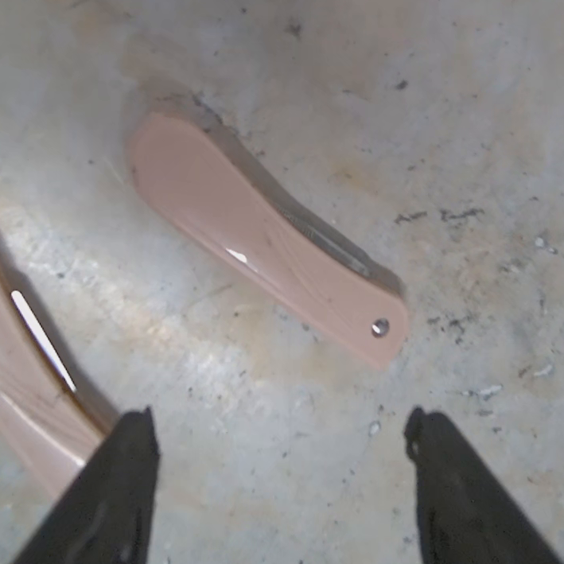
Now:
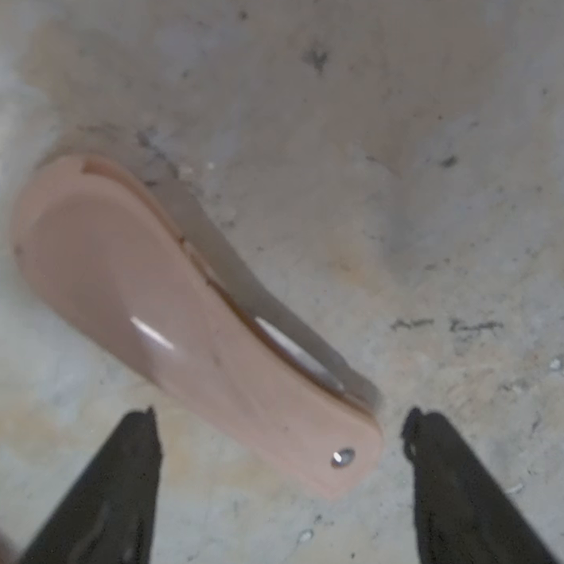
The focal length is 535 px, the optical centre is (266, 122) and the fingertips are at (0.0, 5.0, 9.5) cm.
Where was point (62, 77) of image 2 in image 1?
[144, 68]
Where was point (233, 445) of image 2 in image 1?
[298, 334]
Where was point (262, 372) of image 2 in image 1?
[302, 255]
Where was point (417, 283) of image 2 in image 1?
[405, 182]
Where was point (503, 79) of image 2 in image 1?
[422, 21]
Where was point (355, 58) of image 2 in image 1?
[319, 24]
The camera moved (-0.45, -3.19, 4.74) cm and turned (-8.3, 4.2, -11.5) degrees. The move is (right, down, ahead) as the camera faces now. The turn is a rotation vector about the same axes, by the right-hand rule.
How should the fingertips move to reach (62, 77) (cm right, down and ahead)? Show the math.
In image 1: (144, 68)
Lens distortion: small
With the camera's turn undone = (144, 68) rotated by (8.3, -4.2, 11.5) degrees = (120, -42)
Parallax in y = -42 - 77 = -119 px
Pixels from centre = -42 - 122 = -164 px
Depth = (focal length * move down - pixels from centre * move ahead) / parallax = (535 * (-3.19) - (-164) * 4.74) / (-119) = (-1706.65 - (-777.36)) / (-119) = -929.29 / (-119) = 7.8 cm
Right of the camera = (x - centre x) * depth / focal length = (62 - 266) * 7.8 / 535 = -3.0 cm
Down from the camera = (y - centre y) * depth / focal length = (77 - 122) * 7.8 / 535 = -0.7 cm
From the fingertips = (right, down, depth) - fingertips = (-3.0, -0.7, 7.8) - (0.0, 5.0, 9.5) = (-3.0, -5.7, -1.7) cm
Between the fingers? no
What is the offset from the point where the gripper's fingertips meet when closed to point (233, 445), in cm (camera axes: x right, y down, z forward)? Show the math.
In image 1: (298, 334)
Lens distortion: small
With the camera's turn undone = (298, 334) rotated by (8.3, -4.2, 11.5) degrees = (225, 247)
Parallax in y = 247 - 445 = -198 px
Pixels from centre = 247 - 122 = 125 px
Depth = (focal length * move down - pixels from centre * move ahead) / parallax = (535 * (-3.19) - 125 * 4.74) / (-198) = (-1706.65 - 592.5) / (-198) = -2299.15 / (-198) = 11.6 cm
Right of the camera ~ -0.7 cm
Down from the camera ~ 6.5 cm
From the fingertips = (right, down, depth) - fingertips = (-0.7, 6.5, 11.6) - (0.0, 5.0, 9.5) = (-0.7, 1.5, 2.1) cm
Between the fingers? no
